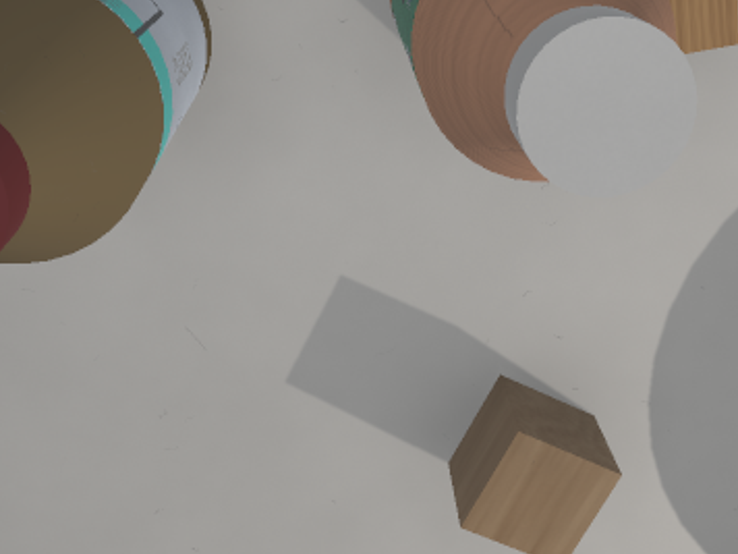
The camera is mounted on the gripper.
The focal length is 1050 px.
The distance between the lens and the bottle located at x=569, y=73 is 165 millimetres.
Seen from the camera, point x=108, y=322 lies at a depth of 358 millimetres.
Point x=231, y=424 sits 374 millimetres from the camera.
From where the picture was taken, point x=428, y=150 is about 339 millimetres away.
